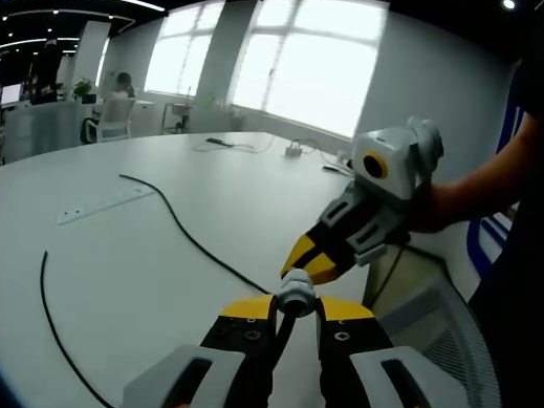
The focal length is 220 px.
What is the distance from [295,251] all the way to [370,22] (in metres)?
2.82

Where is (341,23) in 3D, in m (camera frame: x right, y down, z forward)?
(0.758, -2.149, 1.899)

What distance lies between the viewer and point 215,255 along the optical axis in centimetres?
41.3

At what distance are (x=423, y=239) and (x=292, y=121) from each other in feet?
6.91

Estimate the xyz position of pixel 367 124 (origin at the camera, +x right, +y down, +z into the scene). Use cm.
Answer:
(100.2, -85.1, 209.8)

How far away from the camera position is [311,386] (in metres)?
0.21

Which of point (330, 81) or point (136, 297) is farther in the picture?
point (330, 81)

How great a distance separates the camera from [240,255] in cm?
43.3

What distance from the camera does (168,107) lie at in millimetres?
2996

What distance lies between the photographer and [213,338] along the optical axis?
73 millimetres

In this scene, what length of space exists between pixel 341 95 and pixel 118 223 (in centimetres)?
244.2

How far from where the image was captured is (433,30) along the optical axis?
136.7cm

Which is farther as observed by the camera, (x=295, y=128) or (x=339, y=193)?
(x=295, y=128)

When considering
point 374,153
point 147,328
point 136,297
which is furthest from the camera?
point 136,297

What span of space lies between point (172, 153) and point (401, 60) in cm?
235.2

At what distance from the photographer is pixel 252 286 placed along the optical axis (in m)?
0.36

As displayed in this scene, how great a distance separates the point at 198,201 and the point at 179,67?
152.34 inches

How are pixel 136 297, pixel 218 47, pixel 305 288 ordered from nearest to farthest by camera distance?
pixel 305 288, pixel 136 297, pixel 218 47

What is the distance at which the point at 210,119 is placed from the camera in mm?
1735

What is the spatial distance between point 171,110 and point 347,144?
8.679 ft

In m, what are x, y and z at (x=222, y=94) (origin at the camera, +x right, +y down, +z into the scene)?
(-0.743, -1.555, 2.879)

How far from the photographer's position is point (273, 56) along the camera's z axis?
2.44m

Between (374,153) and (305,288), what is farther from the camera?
(374,153)
